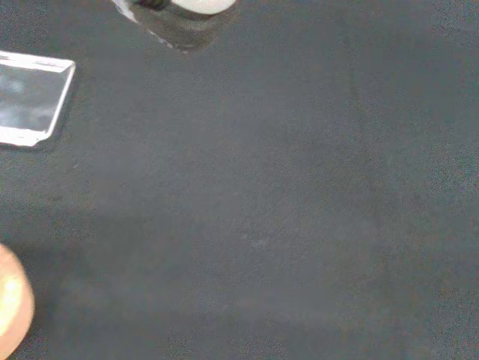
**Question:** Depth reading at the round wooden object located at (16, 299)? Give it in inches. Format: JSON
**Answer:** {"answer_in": 10.3}

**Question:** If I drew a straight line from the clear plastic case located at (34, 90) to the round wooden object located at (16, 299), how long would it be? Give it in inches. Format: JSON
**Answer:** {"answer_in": 8.5}

